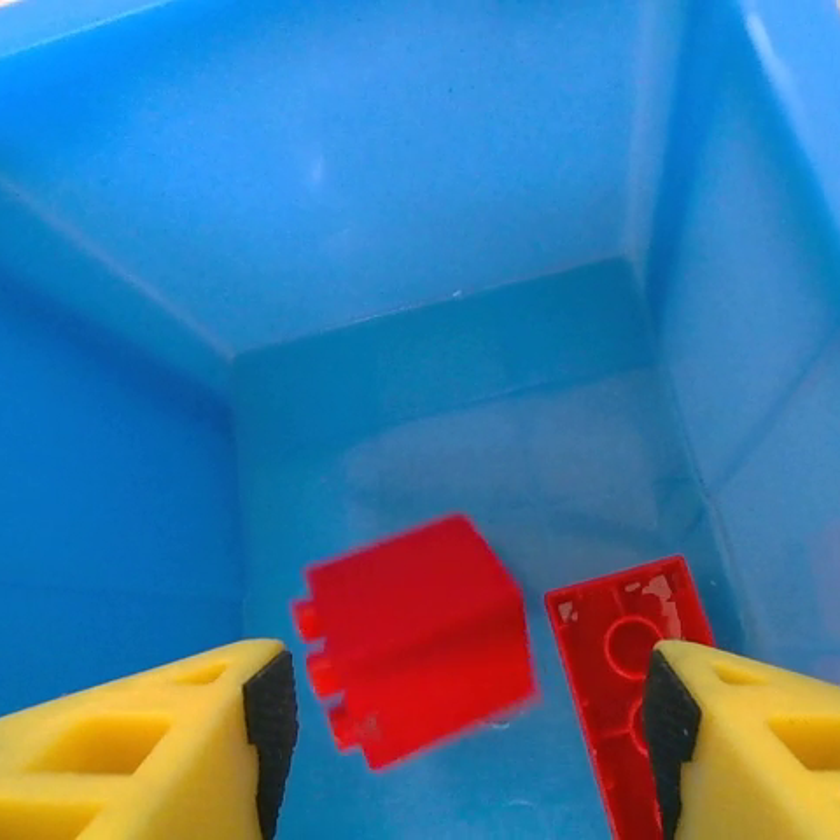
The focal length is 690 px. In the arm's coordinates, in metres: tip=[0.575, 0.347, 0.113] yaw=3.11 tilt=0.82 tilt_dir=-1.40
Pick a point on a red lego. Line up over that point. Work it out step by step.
Red lego: pixel (419, 620)
Going straight down, the gripper lands at: (522, 667)
Error right in the picture ≈ -0.018 m
Error up in the picture ≈ 0.008 m
Picture right, in the arm's axes = (cos(yaw), sin(yaw)) = (cos(3.11), sin(3.11)) = (-1.000, 0.032)
Picture up, in the arm's axes = (-sin(yaw), cos(yaw)) = (-0.032, -1.000)
Move = error right × picture right + error up × picture up = -0.018 × (-1.000, 0.032) + 0.008 × (-0.032, -1.000) = (0.018, -0.009) m
New position = tip + move = (0.575, 0.347) + (0.018, -0.009) = (0.593, 0.338) m
Distance to move = √(0.018² + (-0.009)²) = 0.02012 m
Lined up before moving (within 0.02 m)? 0.02012 ≥ 0.02, so no
